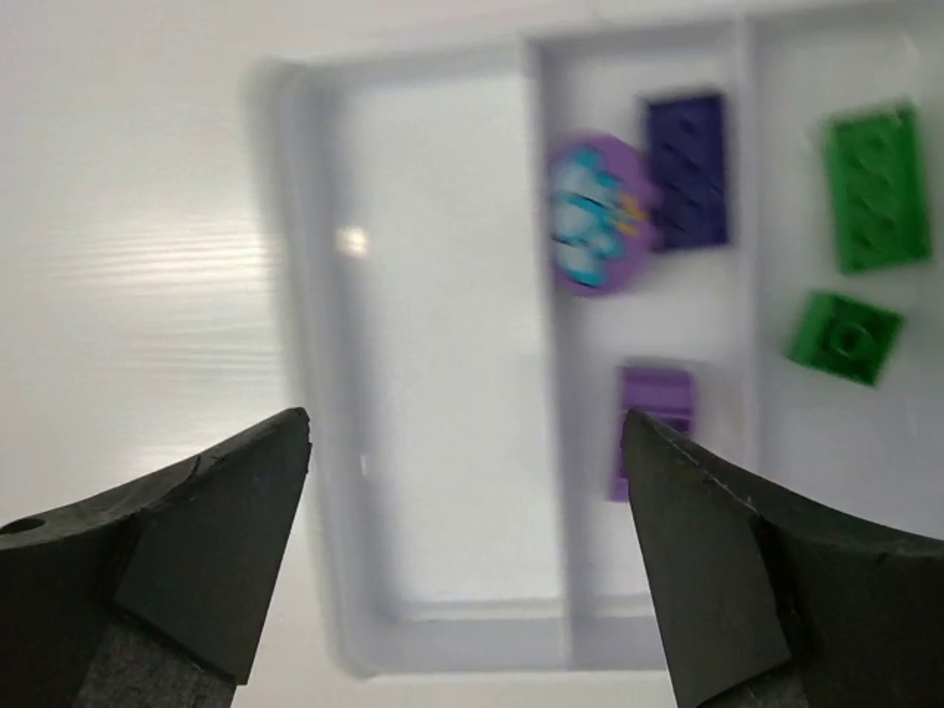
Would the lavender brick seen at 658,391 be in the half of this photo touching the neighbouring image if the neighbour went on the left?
No.
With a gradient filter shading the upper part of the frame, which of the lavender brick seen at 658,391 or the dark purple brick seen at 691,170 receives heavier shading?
The dark purple brick.
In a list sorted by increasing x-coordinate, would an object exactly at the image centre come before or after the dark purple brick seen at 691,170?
Before.
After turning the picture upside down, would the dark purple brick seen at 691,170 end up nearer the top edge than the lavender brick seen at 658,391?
No.
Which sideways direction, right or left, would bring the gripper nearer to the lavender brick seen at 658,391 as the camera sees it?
Right.
